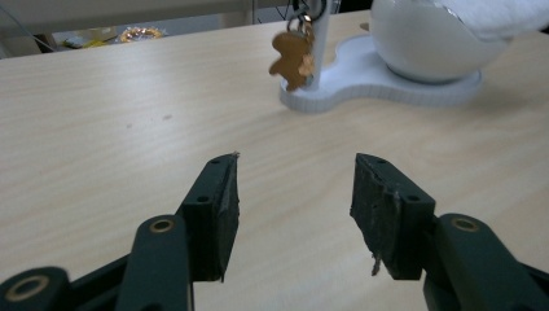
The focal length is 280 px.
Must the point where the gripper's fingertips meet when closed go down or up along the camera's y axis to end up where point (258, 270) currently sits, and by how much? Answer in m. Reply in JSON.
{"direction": "down", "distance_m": 0.055}

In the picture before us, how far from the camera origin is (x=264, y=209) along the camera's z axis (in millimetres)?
183

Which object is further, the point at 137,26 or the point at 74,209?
the point at 137,26

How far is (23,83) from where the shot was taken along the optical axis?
11.42 inches

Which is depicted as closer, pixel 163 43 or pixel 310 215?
pixel 310 215

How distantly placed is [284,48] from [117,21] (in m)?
1.341

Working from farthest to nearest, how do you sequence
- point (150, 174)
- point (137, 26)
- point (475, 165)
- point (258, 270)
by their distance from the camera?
point (137, 26)
point (475, 165)
point (150, 174)
point (258, 270)

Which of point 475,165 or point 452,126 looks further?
point 452,126

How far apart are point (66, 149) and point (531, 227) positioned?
1.108 ft

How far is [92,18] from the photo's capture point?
1.208 metres

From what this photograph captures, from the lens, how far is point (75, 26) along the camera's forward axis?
119.8 cm

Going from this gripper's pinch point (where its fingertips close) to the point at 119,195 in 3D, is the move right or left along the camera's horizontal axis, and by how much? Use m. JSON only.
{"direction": "left", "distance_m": 0.113}

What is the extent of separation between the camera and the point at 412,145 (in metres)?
0.241

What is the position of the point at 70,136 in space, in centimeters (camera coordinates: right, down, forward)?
(-16.9, -1.6, 23.1)

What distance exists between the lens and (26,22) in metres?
1.122

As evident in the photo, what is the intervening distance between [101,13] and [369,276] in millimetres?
1493

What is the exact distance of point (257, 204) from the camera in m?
0.186

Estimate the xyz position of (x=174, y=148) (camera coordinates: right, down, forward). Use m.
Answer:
(-0.080, -0.006, 0.225)

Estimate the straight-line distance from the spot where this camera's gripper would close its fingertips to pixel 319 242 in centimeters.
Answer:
7.2

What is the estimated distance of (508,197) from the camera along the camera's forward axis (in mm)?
201

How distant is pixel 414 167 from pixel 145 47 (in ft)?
1.161

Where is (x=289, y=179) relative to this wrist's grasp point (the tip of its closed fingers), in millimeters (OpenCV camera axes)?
(1, 10, 91)

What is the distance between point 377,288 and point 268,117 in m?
0.167

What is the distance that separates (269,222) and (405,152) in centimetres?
13.4

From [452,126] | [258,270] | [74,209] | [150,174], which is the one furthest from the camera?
[452,126]

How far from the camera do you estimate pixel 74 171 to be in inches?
7.93

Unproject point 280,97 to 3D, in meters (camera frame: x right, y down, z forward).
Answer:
(0.006, -0.059, 0.287)
